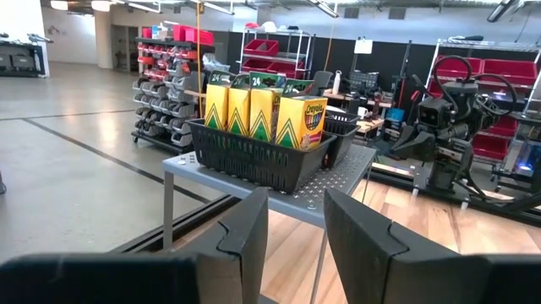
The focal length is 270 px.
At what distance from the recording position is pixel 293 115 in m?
0.276

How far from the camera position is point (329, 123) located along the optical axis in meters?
0.469

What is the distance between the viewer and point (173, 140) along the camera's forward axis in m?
3.077

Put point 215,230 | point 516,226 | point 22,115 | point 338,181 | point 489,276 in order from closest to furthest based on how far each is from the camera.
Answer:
point 489,276 → point 215,230 → point 338,181 → point 516,226 → point 22,115

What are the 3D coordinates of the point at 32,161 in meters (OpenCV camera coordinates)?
(-2.263, 0.069, 2.550)

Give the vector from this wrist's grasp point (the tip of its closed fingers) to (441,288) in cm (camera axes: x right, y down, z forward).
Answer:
(1.7, 0.2, -6.7)

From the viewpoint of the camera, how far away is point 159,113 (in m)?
3.188

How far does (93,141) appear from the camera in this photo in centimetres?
326.4

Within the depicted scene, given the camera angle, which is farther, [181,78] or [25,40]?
[25,40]

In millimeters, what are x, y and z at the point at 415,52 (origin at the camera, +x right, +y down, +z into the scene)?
(2109, -1504, 4012)

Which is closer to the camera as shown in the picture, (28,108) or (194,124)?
(194,124)

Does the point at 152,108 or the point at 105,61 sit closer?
the point at 152,108

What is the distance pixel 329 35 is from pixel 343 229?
4.956m

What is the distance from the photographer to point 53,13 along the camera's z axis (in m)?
5.670

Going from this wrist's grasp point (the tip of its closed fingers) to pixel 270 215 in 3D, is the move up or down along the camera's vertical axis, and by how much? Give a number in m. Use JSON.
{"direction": "down", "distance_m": 0.096}

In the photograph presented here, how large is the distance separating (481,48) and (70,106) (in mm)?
6061

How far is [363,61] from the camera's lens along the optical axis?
420.2 cm

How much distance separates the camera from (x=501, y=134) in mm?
3328

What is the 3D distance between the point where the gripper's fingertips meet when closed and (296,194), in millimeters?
186

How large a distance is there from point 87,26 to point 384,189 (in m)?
7.282

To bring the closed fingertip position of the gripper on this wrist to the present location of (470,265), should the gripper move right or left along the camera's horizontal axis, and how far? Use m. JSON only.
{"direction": "right", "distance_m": 0.017}

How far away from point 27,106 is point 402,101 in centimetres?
554.0

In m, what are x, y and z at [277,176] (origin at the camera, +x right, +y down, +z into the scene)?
(0.005, 0.023, 0.284)

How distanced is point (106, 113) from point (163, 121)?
195.3cm

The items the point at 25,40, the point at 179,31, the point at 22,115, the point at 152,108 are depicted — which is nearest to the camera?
the point at 179,31

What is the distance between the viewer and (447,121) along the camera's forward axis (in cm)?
54.5

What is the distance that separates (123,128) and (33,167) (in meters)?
1.536
